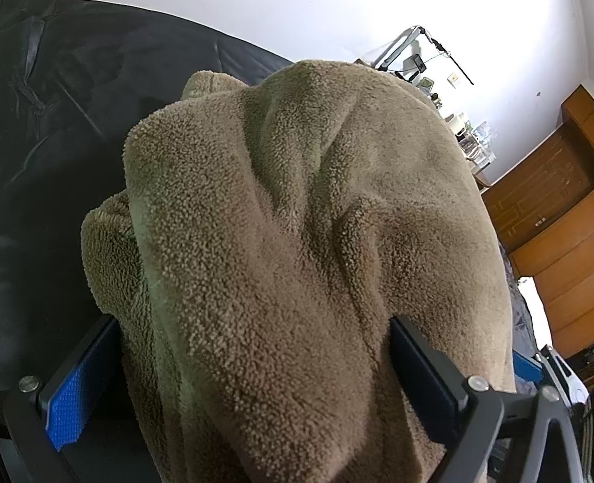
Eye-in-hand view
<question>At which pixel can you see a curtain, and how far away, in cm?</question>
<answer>no curtain in this image</answer>
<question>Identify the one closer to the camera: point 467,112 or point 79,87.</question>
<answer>point 79,87</answer>
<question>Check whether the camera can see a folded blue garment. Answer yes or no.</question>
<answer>no</answer>
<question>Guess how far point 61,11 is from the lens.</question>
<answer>approx. 13.5 centimeters</answer>
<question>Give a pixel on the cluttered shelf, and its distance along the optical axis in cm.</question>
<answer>465,127, 225.8 centimeters</answer>
